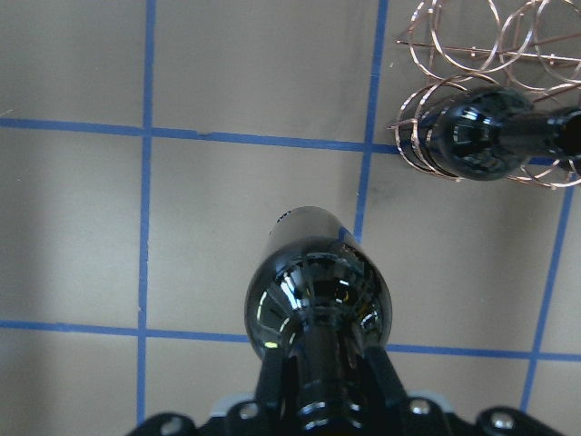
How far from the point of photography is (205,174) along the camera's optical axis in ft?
1.545

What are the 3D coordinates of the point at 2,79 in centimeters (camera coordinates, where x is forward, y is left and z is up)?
(44.8, 31.7, 14.6)

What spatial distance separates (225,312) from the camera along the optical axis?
503 mm

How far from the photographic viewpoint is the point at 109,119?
0.458 m

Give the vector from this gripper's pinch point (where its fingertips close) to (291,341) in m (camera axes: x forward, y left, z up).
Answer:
(0.005, 0.012, 0.011)

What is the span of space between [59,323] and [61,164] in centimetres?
19.1

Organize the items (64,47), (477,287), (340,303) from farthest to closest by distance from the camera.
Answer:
(477,287) → (64,47) → (340,303)

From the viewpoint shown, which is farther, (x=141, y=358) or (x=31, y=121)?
(x=141, y=358)

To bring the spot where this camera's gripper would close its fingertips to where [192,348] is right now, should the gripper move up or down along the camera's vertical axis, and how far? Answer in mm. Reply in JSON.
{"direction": "down", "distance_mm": 102}

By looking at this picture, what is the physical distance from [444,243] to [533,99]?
185 millimetres

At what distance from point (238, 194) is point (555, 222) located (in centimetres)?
36.9

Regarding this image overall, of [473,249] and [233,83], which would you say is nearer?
[233,83]

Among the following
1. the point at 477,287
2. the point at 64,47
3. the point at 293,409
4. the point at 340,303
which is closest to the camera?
the point at 293,409

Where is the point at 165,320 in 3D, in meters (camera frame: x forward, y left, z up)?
(0.503, 0.156, -0.126)

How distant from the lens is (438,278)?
498mm

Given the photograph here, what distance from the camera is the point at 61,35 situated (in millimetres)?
441

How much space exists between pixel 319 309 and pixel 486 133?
185 millimetres

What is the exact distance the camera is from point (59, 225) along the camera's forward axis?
47.9 cm

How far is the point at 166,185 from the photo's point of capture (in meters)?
0.473

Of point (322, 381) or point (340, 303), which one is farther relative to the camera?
point (340, 303)

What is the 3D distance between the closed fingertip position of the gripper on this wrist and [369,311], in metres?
0.039

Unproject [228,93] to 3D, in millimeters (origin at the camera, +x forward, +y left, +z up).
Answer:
(454, 73, 132)

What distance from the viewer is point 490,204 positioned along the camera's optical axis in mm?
482

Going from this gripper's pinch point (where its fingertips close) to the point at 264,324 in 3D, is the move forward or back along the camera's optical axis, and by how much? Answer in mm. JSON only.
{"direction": "forward", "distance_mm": 33}

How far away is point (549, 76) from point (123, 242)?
0.511 meters

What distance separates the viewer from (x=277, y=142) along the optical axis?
1.527 feet

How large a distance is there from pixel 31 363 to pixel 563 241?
0.658 m
